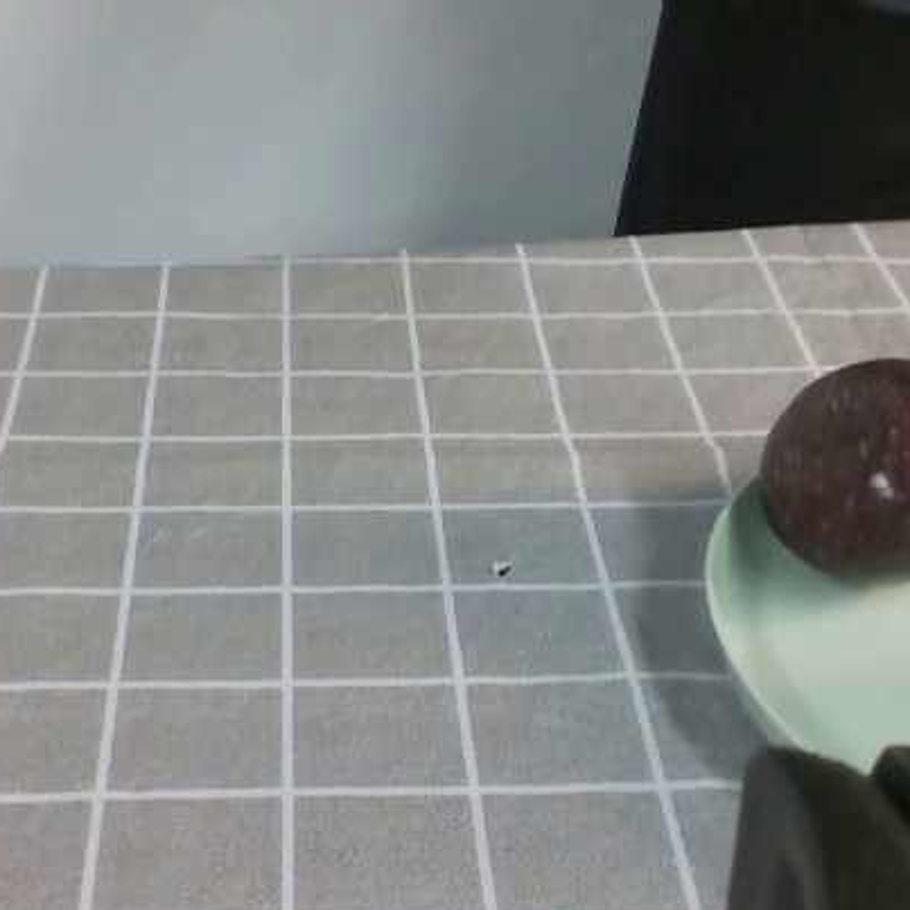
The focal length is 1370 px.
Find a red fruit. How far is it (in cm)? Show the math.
Location: (879, 470)
Edge pixels: (882, 360), (882, 581)
Span in the image = 581 - 360 = 221 px
Actual span ≈ 6.4 cm
Depth = focal length × actual span / span in the image = 1370 × 6.4 / 221 = 39.7 cm
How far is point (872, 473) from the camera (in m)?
0.39
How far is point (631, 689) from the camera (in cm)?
39.1
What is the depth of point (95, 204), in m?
0.85
